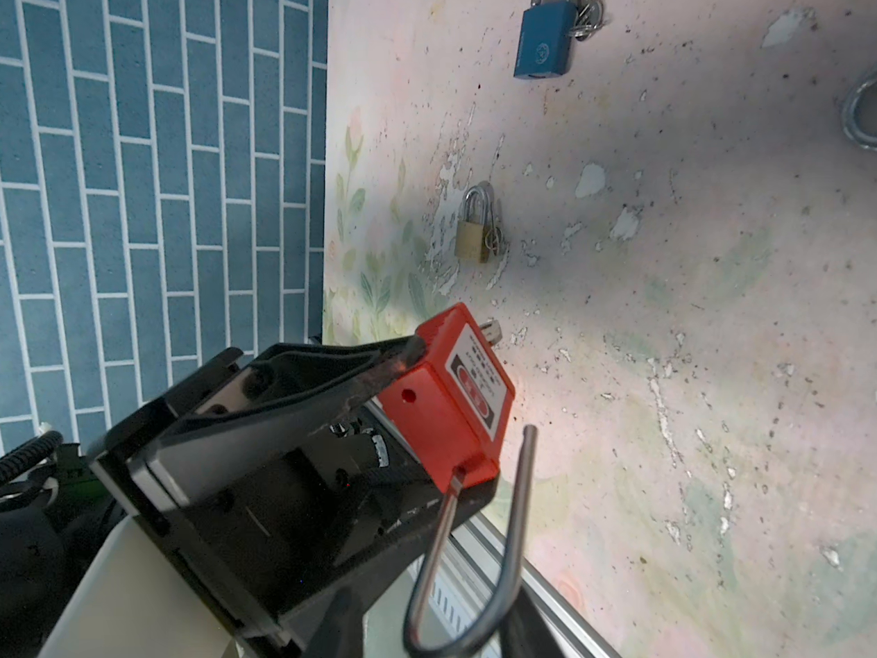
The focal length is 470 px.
Question: Would a stick that only spans the distance from the camera to the small brass padlock located at (479, 233) be long enough to touch the red padlock located at (446, 404) from the camera?
Answer: yes

Question: Does a band rising from the image's bottom edge touch the blue padlock located at (548, 19) before it touches the red padlock located at (446, 404)?
Answer: no

Question: In a depth map from this camera where larger values mean farther, would the blue padlock located at (548, 19) have a larger value than the red padlock located at (446, 404)?
Answer: yes

